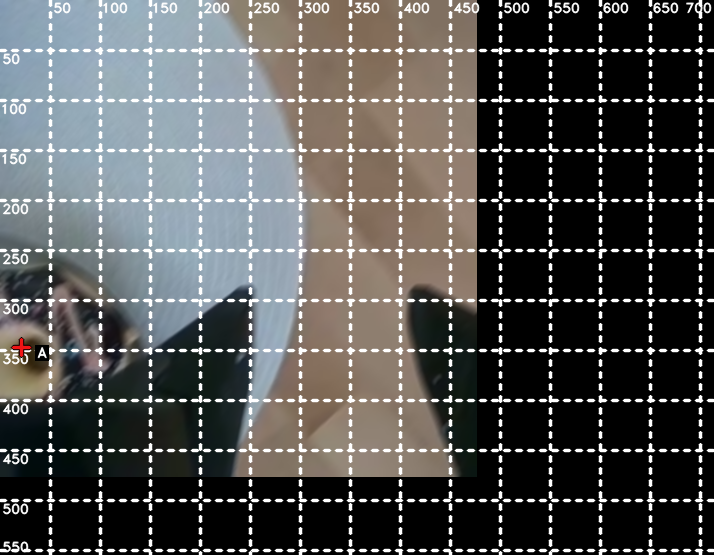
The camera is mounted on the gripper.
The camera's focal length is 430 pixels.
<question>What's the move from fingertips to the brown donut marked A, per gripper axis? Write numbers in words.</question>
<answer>thirteen centimetres left / six centimetres down / six centimetres forward</answer>
